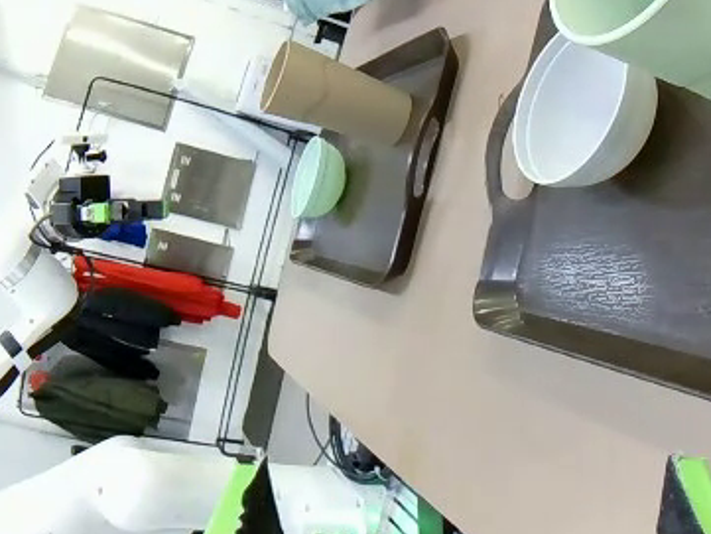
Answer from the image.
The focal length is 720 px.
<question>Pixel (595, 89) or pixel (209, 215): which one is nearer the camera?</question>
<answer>pixel (595, 89)</answer>
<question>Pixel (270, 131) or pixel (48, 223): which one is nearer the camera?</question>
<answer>pixel (48, 223)</answer>
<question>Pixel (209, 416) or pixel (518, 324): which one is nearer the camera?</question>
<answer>pixel (518, 324)</answer>
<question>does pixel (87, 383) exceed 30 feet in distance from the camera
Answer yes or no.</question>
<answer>No</answer>
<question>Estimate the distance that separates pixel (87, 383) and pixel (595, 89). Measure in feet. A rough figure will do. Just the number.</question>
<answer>14</answer>
